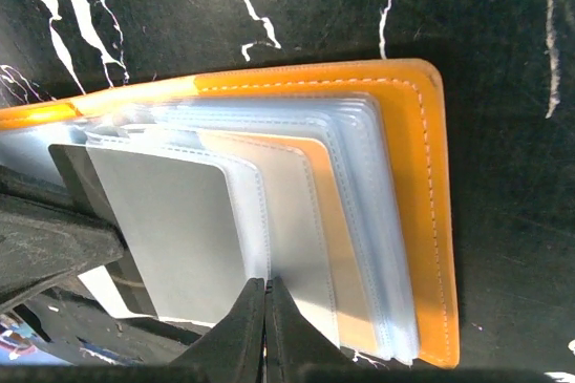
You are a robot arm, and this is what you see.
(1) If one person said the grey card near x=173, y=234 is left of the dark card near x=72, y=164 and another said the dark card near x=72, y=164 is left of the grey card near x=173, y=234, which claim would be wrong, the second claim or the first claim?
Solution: The first claim
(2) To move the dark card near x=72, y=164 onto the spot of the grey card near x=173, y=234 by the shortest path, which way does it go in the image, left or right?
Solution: Right
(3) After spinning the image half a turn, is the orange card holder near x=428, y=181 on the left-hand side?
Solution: Yes
